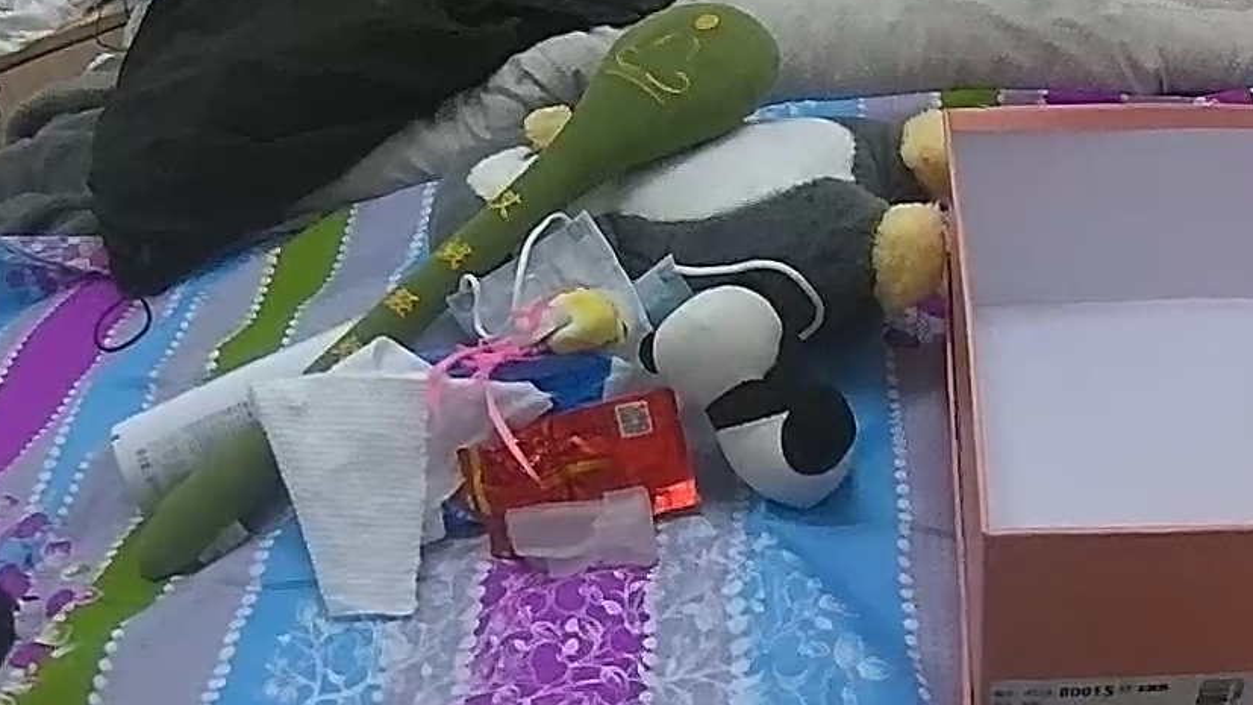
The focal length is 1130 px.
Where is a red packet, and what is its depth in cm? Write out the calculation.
Location: (608, 446)
Edges: (467, 497), (687, 445)
Apparent span = √((687 - 467)² + (497 - 445)²) = 226 px
Real span ≈ 10.2 cm
Depth = focal length × real span / apparent span = 1130 × 10.2 / 226 = 51.0 cm
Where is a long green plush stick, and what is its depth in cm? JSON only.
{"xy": [684, 76], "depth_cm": 57.3}
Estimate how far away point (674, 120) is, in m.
0.57
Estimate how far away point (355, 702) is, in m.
0.46
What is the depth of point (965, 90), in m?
0.78
